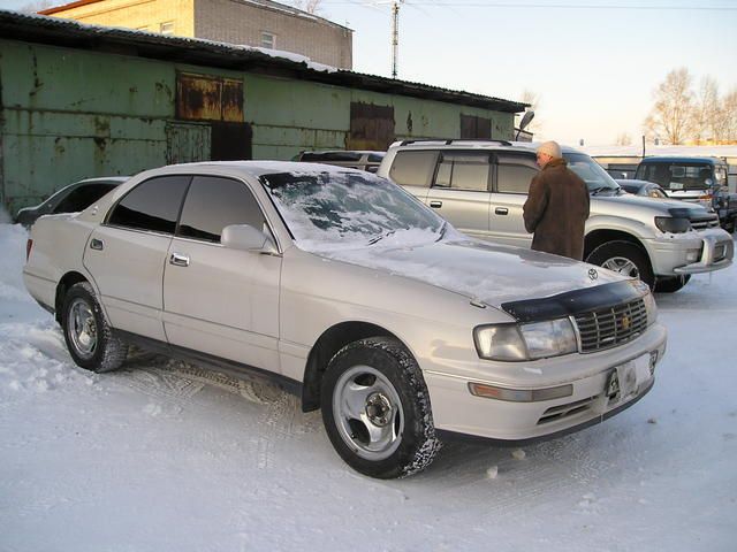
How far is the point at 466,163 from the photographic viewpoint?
8766 millimetres

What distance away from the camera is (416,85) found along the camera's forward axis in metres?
18.4

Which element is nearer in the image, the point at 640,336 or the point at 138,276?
the point at 640,336

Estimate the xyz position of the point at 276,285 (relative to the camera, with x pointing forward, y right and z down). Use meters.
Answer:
(4.00, -0.50, 0.05)

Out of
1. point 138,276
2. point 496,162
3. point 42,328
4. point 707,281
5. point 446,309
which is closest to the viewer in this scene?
point 446,309

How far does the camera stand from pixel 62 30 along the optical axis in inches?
436

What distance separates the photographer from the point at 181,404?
4750 millimetres

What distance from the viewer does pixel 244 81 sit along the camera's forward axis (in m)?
14.8

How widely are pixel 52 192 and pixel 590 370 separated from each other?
419 inches

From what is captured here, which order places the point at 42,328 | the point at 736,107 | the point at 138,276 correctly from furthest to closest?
the point at 736,107 > the point at 42,328 > the point at 138,276

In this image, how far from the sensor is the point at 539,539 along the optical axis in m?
3.10

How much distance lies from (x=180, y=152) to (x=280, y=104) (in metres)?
2.88

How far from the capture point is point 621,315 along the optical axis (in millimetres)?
3760

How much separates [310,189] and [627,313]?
2.01 meters

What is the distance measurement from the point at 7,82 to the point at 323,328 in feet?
31.4

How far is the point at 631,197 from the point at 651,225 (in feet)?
2.36

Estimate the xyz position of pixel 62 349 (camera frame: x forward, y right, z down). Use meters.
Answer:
(5.89, -2.46, 0.59)

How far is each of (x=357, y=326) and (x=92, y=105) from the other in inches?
401

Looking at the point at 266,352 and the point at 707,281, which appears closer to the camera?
the point at 266,352

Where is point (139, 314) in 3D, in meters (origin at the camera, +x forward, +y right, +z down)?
(4.83, -1.51, 0.25)

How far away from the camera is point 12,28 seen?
1075 cm

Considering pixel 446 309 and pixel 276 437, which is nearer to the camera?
pixel 446 309

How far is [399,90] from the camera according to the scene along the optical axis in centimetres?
1869
